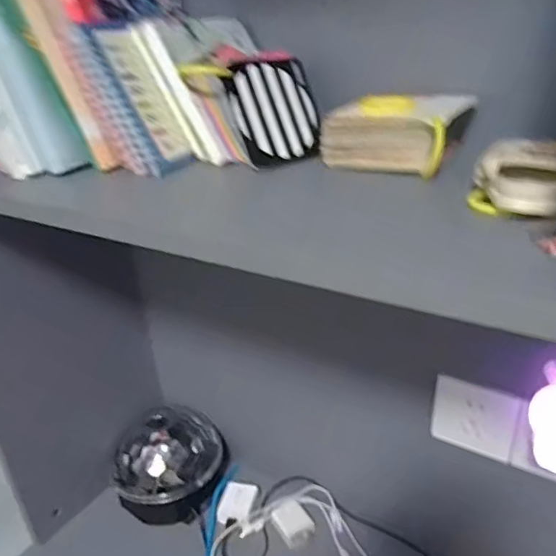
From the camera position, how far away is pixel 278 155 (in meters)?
0.439

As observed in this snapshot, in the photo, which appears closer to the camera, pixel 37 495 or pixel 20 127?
pixel 20 127

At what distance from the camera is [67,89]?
438mm

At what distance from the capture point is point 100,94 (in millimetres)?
426

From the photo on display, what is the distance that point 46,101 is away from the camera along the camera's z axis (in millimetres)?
445

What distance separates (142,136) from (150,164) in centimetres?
2.2

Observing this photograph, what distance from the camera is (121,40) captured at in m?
0.443

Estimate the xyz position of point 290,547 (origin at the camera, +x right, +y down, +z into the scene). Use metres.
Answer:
(0.017, 0.357, 0.704)

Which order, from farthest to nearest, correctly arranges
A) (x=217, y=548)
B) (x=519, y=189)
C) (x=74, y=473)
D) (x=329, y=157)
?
(x=74, y=473) > (x=217, y=548) > (x=329, y=157) > (x=519, y=189)

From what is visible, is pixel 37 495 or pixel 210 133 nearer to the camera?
pixel 210 133

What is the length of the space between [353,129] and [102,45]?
20.4 cm

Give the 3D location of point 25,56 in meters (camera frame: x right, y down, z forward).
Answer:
(-0.201, -0.177, 0.436)

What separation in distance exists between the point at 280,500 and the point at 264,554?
82mm

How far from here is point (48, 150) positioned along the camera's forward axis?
45.5cm

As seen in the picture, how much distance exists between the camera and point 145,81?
1.471ft

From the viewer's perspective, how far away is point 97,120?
0.443 metres

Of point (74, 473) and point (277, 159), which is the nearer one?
point (277, 159)

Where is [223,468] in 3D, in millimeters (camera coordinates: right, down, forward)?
(-84, 294, 828)

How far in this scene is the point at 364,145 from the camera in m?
0.409

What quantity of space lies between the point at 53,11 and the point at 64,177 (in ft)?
0.420

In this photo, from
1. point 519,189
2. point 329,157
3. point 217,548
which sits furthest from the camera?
point 217,548

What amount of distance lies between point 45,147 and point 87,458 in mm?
514

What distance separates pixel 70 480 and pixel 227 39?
2.079 feet
